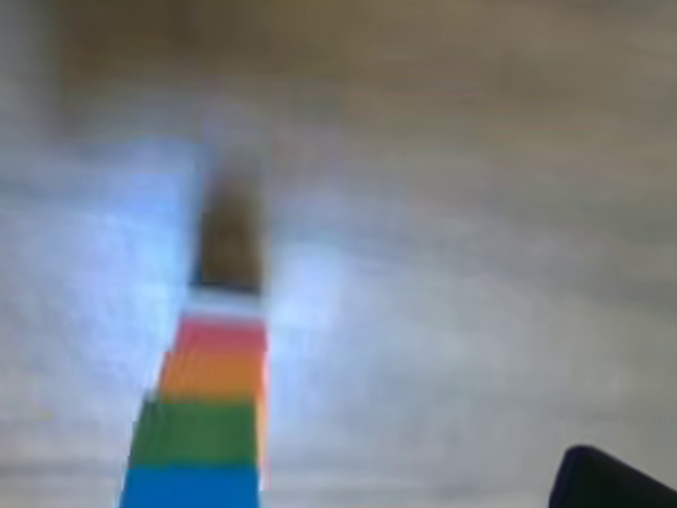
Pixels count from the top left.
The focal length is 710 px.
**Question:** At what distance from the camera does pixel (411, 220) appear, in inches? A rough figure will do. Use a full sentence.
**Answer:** Pixel (411, 220) has a depth from the camera of 9 in.

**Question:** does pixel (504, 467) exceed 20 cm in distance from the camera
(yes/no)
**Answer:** Yes

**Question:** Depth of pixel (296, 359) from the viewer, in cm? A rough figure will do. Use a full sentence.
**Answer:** The estimated depth of pixel (296, 359) from the camera is 24 cm.

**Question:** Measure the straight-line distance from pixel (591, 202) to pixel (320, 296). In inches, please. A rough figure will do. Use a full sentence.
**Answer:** Pixel (320, 296) lies at a distance from pixel (591, 202) of about 3 in.

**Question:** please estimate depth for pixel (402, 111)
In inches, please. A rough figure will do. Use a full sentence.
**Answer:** Pixel (402, 111) has a depth from the camera of 9 in.

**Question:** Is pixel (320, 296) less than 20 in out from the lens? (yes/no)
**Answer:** Yes

